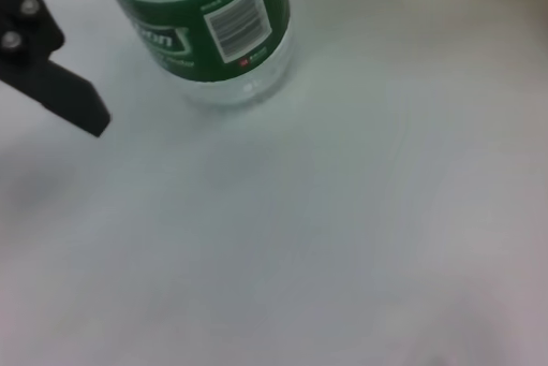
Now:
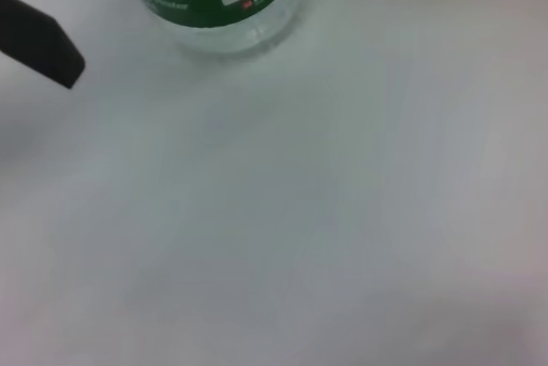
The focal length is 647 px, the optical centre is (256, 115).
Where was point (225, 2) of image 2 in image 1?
[225, 60]
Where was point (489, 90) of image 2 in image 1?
[453, 137]
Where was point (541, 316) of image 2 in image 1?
[498, 331]
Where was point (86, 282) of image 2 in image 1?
[101, 306]
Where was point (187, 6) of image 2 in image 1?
[193, 64]
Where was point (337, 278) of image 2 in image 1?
[322, 299]
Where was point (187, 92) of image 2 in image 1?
[191, 139]
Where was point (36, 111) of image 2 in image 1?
[59, 155]
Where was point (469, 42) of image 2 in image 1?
[435, 95]
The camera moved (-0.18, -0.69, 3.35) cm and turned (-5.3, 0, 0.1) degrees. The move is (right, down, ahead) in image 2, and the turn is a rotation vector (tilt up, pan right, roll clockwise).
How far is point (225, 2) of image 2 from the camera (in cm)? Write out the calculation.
Match in image 1: (225, 60)
Lens distortion: small
Without the rotation = (225, 60) rotated by (5.3, 0, -0.1) degrees = (224, -1)
Parallax in y = -1 - 2 = -3 px, too small to triangulate
Depth by eye ~ 18.9 cm
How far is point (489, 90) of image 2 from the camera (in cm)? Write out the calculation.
Match in image 1: (453, 137)
Lens distortion: small
Without the rotation = (453, 137) rotated by (5.3, 0, -0.1) degrees = (453, 77)
Parallax in x = 453 - 489 = -36 px
Pixels from centre = 453 - 256 = 197 px
Depth = (focal length * move right - pixels from centre * move ahead) / parallax = (647 * (-0.18) - 197 * 3.35) / (-36) = (-116.46 - 659.95) / (-36) = -776.41 / (-36) = 21.6 cm
